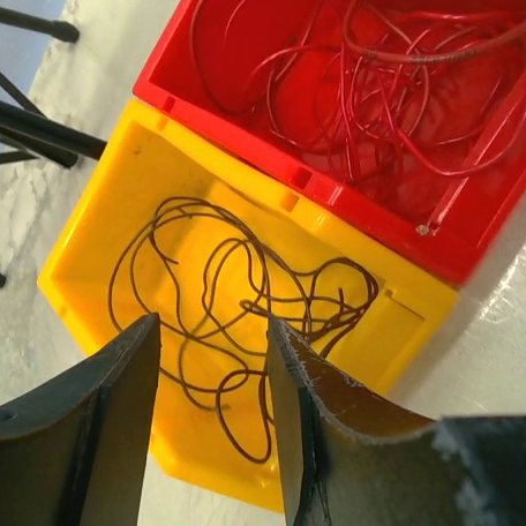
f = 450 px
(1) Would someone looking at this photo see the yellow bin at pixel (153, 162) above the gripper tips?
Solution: yes
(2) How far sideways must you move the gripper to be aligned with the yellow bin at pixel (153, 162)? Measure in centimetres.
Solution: 3.8cm to the left
